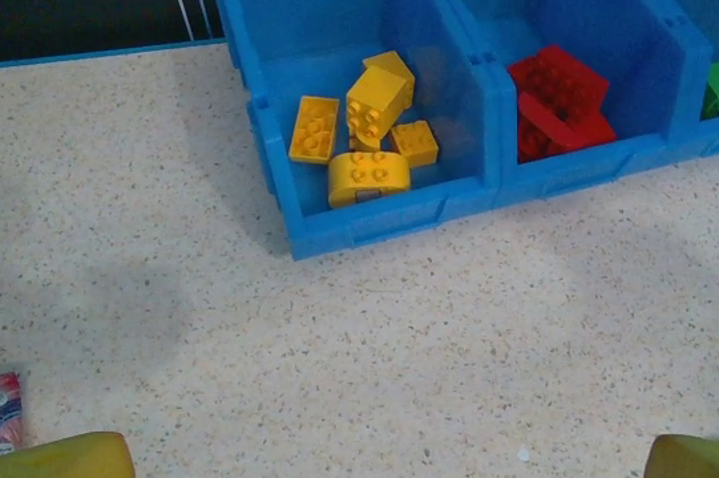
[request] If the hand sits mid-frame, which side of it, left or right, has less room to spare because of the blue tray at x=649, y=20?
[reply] Right.
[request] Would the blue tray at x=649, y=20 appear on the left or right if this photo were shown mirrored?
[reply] Left.
